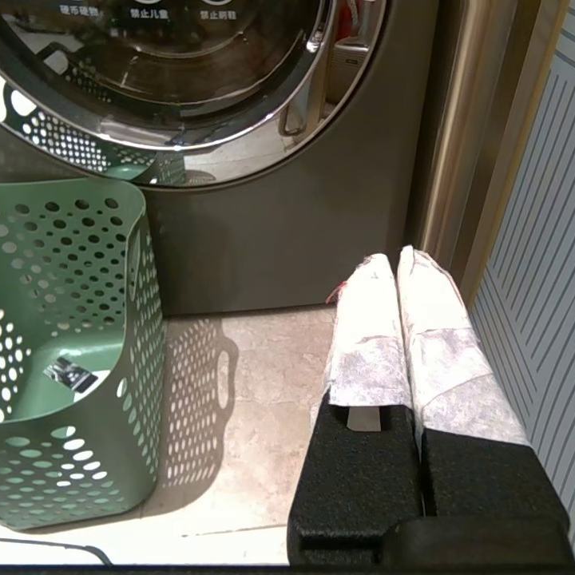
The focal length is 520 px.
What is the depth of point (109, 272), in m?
0.803
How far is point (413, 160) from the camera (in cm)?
78.6
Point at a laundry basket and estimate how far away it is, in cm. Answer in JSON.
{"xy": [21, 298], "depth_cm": 78.8}
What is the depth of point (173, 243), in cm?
80.3
